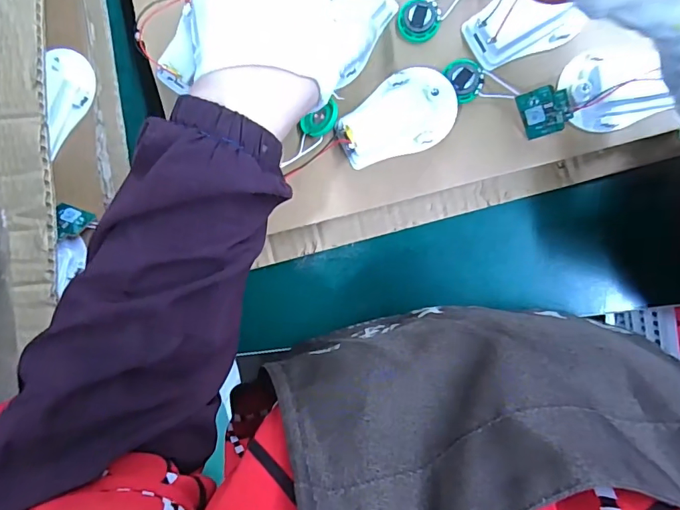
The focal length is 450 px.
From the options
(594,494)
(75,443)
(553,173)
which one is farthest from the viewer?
(553,173)

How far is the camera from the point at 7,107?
0.30 m

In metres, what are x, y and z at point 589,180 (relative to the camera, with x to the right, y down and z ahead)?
(0.178, -0.053, 0.320)

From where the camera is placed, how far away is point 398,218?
0.33 meters

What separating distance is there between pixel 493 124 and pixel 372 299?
151 millimetres

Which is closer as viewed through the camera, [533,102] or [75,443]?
[75,443]

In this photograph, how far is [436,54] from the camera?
30.8 centimetres

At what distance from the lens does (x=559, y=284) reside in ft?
1.08

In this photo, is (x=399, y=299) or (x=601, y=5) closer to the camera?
(x=601, y=5)

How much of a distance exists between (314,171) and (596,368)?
0.680 feet

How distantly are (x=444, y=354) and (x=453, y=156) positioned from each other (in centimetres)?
14.8

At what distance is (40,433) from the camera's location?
19.6 centimetres

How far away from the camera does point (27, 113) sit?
0.29 m

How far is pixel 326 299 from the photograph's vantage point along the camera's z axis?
13.48 inches

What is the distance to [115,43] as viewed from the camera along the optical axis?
14.11 inches

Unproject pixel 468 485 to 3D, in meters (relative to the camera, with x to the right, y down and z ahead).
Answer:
(0.046, 0.082, 0.160)

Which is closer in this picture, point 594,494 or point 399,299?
point 594,494

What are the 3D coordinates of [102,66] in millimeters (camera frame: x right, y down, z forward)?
(-181, -143, 342)

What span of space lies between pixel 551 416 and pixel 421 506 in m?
0.06

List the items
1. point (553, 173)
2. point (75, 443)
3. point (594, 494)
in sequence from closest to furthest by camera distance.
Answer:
point (594, 494)
point (75, 443)
point (553, 173)

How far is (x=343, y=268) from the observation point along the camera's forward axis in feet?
1.12

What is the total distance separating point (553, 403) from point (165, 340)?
0.571 ft

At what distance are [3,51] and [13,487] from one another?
269mm
